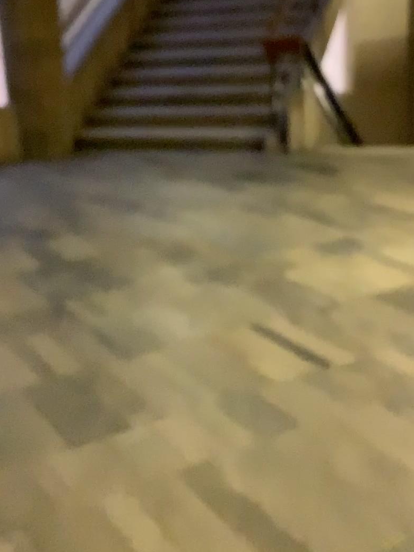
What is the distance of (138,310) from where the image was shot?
149 inches

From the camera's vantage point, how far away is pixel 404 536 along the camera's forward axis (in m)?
2.21

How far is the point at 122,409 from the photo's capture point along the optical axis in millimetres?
2927

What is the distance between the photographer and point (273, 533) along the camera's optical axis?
2251mm

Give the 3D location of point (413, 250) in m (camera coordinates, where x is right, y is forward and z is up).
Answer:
(1.05, 4.45, 0.13)

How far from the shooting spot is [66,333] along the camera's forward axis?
3.58 m

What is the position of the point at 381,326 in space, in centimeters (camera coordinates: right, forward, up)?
(70, 352, -20)

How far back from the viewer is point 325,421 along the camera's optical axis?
279cm

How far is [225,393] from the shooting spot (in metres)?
3.00

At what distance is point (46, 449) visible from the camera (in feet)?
8.86

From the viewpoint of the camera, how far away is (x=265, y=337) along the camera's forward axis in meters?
3.45
